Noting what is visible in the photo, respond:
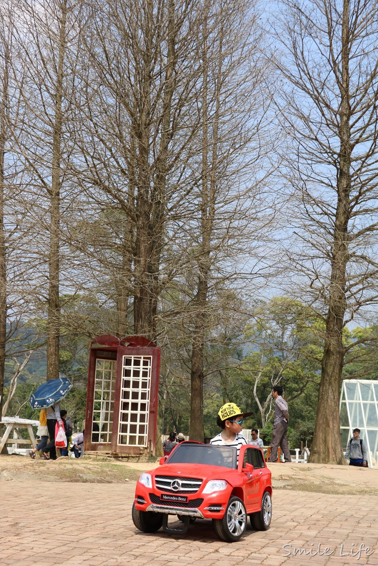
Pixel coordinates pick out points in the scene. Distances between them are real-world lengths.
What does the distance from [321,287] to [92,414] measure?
8.10 metres

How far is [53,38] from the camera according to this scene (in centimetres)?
1741

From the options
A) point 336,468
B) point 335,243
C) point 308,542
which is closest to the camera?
point 308,542

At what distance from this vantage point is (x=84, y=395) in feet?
130

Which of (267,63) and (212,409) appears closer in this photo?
(267,63)

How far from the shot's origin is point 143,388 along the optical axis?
16.5m

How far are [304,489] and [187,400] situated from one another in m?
33.0

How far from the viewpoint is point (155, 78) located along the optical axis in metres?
18.3

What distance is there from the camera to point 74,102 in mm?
16922

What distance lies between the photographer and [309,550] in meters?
6.68

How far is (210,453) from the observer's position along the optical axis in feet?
25.2

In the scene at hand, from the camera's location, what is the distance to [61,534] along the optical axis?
6918mm

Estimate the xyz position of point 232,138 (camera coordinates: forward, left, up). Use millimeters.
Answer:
(18594, -1270, 4261)

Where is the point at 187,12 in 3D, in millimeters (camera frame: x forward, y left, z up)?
(18172, 36, 7807)

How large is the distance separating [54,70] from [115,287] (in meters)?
6.39

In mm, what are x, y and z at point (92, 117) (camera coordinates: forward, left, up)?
(17062, 2609, 4483)

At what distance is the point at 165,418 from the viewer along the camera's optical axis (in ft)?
171

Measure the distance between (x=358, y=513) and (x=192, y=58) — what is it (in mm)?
13291

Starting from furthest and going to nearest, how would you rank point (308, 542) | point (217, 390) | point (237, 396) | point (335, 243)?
point (237, 396)
point (217, 390)
point (335, 243)
point (308, 542)

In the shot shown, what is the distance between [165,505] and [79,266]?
1168cm

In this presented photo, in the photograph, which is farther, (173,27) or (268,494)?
(173,27)

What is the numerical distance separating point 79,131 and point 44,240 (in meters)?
3.14

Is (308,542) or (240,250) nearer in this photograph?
(308,542)
